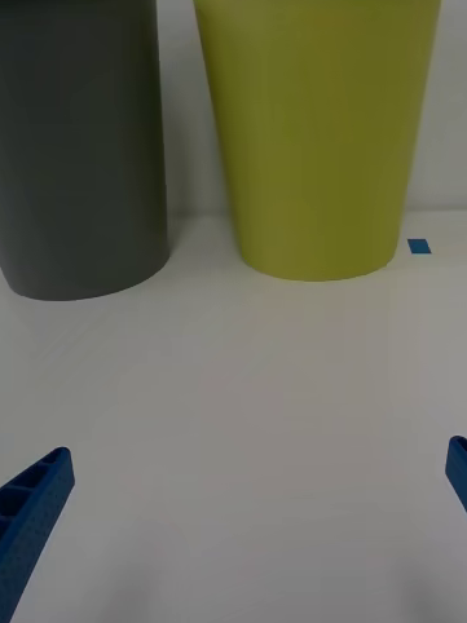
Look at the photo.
depth order the spot at pixel (130,190) vs the spot at pixel (185,350) - farther - the spot at pixel (130,190)
the spot at pixel (100,83) camera range - 372 millimeters
Euclidean the spot at pixel (130,190)–the spot at pixel (190,403) - 201 millimeters
